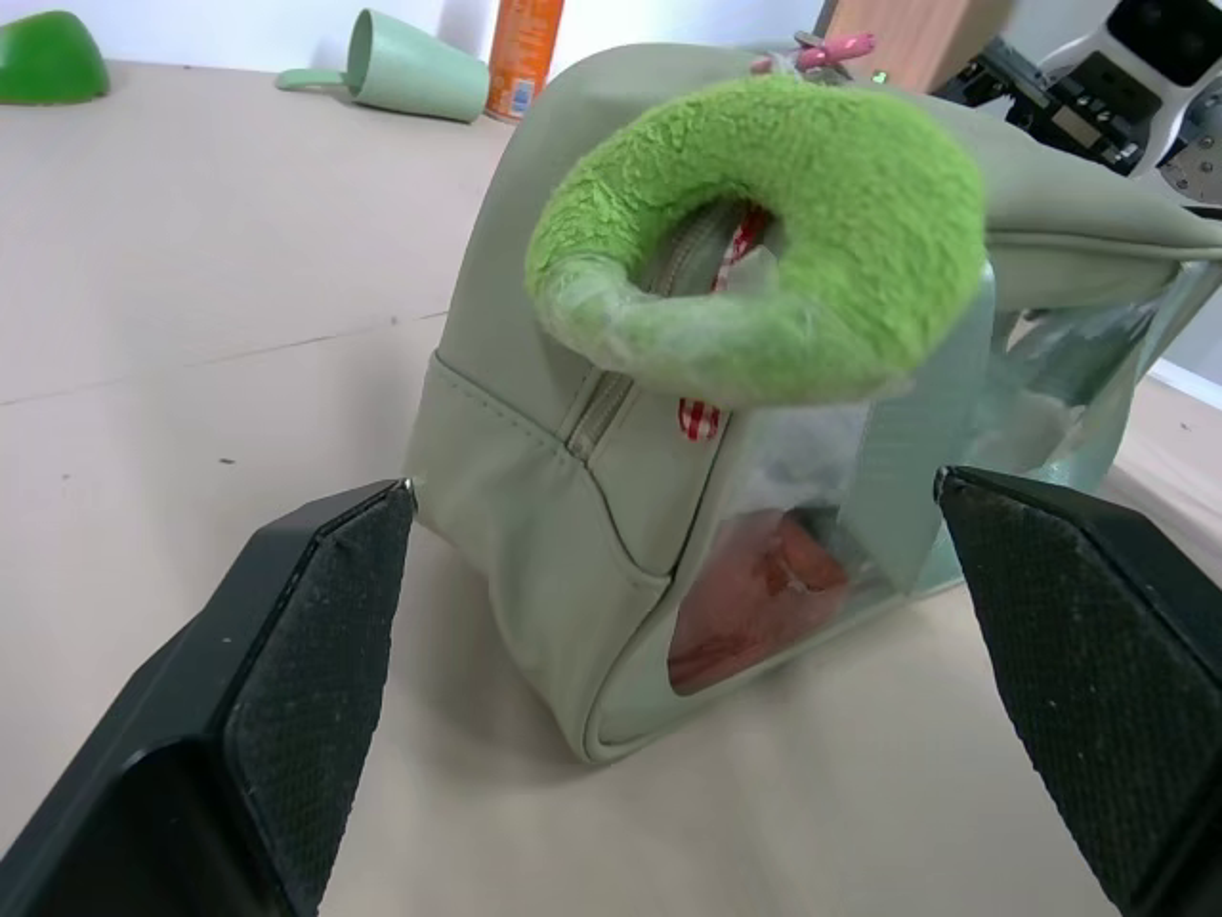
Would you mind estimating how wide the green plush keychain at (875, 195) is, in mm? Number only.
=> 69
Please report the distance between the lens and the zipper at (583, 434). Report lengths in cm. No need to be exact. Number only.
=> 15
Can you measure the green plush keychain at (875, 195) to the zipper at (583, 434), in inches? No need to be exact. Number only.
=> 3
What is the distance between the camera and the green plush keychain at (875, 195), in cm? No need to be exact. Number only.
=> 10
